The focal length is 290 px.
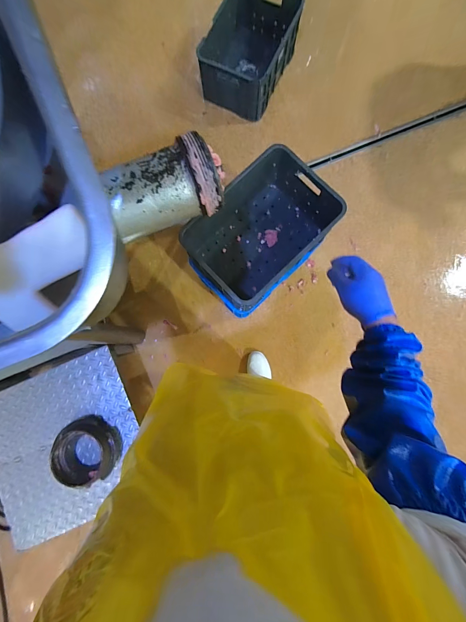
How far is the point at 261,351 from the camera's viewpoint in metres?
1.38

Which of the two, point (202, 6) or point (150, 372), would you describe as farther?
point (202, 6)

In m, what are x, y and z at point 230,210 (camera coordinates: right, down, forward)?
(-0.010, -0.421, 1.201)

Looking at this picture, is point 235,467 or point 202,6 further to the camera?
point 202,6

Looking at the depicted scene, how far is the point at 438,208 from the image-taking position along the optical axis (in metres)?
1.48

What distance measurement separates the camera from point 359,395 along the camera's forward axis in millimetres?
415

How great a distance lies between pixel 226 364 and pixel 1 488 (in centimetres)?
101.4

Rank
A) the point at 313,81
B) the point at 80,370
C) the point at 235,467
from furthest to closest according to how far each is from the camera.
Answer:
1. the point at 313,81
2. the point at 80,370
3. the point at 235,467

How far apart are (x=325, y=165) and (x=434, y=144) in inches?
22.39

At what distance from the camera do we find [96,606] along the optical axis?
0.17m

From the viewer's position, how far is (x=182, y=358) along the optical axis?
1434 millimetres

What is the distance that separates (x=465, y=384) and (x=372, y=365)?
1399 millimetres

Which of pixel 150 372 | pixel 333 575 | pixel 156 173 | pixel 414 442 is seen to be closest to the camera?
pixel 333 575

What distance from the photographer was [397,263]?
1.43 m

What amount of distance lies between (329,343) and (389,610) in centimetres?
131.4

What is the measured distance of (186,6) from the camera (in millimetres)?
1621

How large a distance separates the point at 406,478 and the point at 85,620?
296 mm

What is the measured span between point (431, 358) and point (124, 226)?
1.51 m

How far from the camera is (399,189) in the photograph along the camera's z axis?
1479 millimetres

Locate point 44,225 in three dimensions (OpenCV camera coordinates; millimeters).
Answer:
(-172, -77, 260)

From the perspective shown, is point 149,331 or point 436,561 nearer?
point 436,561

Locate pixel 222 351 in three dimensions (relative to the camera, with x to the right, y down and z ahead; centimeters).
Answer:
(-5.0, 19.9, 141.9)

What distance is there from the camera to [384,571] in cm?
15.9
